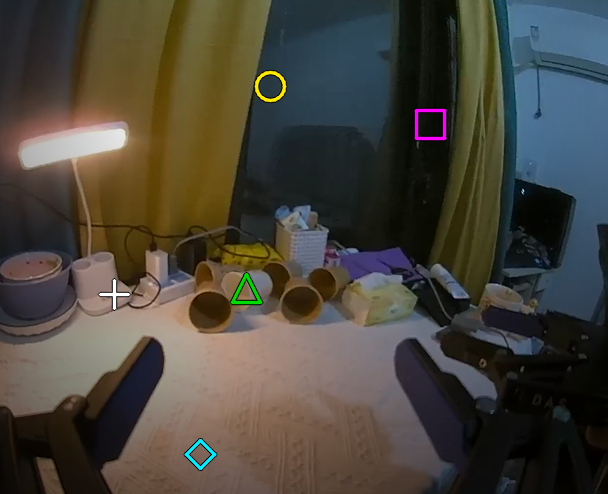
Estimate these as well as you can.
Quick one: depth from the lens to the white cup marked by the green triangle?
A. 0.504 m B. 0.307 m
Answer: A
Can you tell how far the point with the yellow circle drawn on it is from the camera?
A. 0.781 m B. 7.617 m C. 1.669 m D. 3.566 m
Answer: A
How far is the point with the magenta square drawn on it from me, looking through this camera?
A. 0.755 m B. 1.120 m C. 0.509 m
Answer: B
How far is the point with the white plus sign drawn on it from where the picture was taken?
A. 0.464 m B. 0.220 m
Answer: A
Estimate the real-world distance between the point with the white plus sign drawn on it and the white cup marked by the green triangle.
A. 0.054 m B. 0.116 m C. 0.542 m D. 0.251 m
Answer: D
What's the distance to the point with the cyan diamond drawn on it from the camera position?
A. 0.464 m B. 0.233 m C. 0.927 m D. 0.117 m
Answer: B
